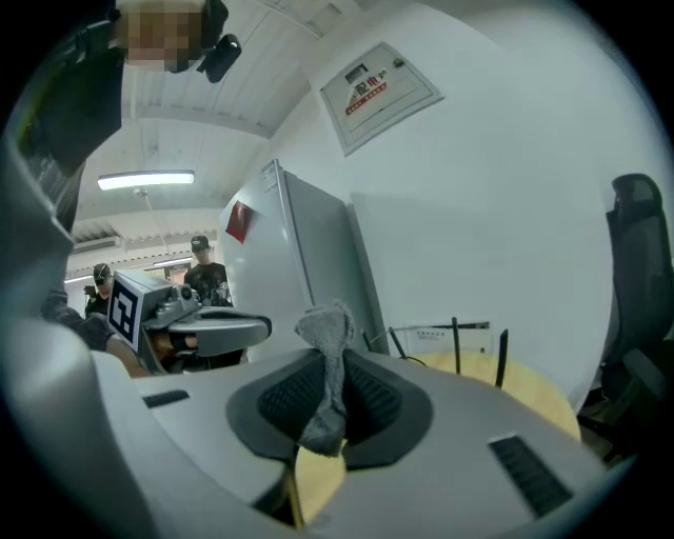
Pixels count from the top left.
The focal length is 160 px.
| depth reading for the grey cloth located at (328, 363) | 9 cm |
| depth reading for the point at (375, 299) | 91 cm |
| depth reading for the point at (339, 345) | 10 cm |
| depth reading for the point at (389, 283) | 62 cm |
